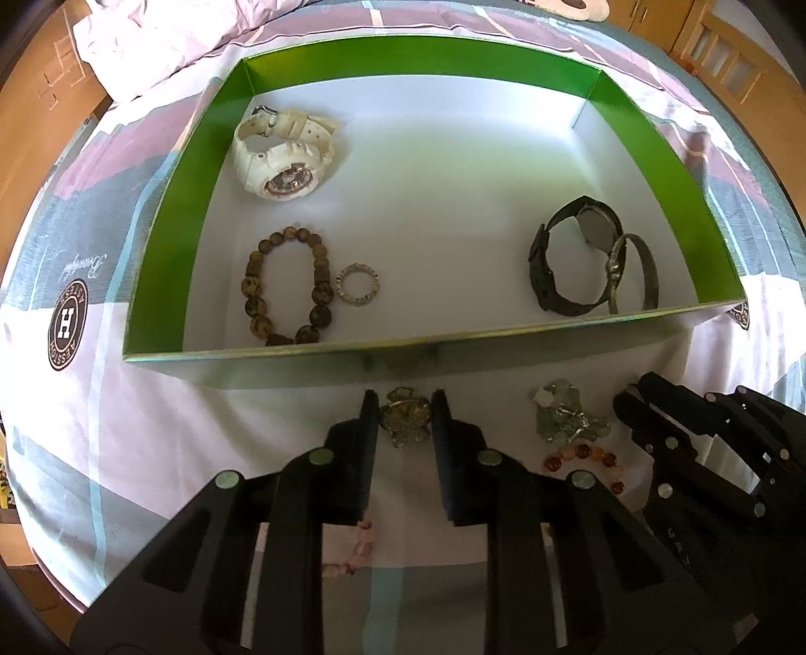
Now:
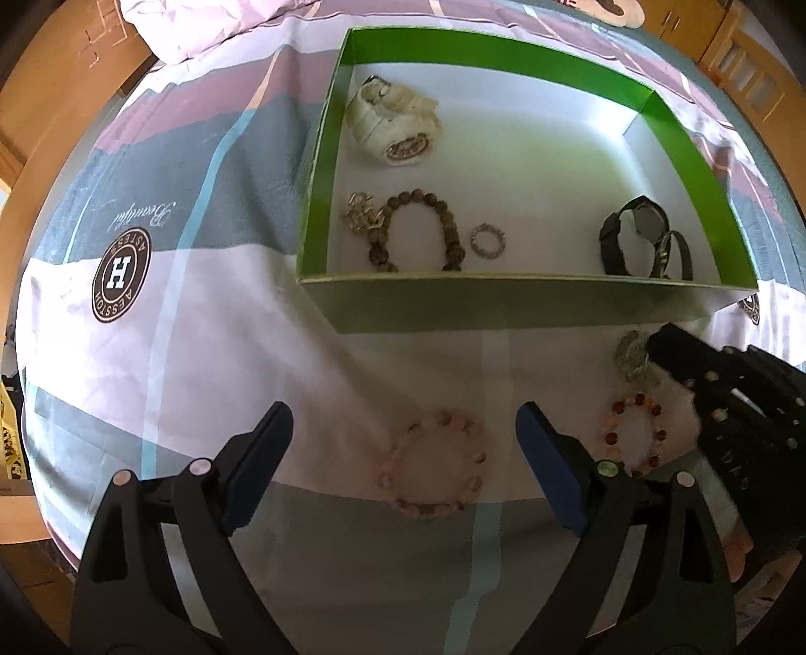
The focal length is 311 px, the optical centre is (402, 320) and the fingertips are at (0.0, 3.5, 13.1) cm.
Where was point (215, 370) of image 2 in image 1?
[132, 421]
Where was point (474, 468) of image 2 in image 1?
[362, 533]
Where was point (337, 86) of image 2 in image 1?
[216, 125]
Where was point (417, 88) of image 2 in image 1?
[325, 108]
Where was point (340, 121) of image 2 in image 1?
[218, 162]
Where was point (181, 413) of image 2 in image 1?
[113, 458]
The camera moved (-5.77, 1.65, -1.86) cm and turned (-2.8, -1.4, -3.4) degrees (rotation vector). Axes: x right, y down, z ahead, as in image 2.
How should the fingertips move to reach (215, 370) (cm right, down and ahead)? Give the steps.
In image 1: (132, 421)
Lens distortion: too large to triangulate
Depth ≈ 15.2 cm
Right of the camera ≈ -10.7 cm
Down from the camera ≈ 2.8 cm
From the fingertips = (right, down, depth) - fingertips = (-10.7, 2.8, 15.2) - (0.0, 3.5, 13.1) = (-10.7, -0.7, 2.1) cm
Between the fingers? no
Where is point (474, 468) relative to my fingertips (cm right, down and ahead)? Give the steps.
In image 1: (362, 533)
Lens distortion: too large to triangulate
Depth ≈ 14.2 cm
Right of the camera ≈ 3.6 cm
Down from the camera ≈ 7.5 cm
From the fingertips = (right, down, depth) - fingertips = (3.6, 7.5, 14.2) - (0.0, 3.5, 13.1) = (3.6, 4.0, 1.1) cm
Between the fingers? no
